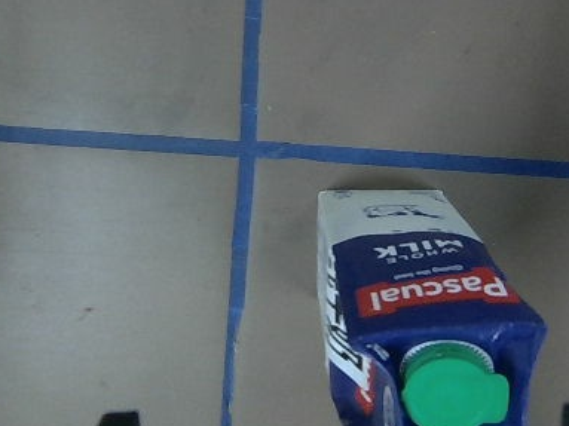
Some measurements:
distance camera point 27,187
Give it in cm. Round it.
42 cm
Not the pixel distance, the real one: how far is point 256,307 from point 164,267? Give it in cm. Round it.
6 cm
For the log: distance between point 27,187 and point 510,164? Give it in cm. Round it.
29 cm
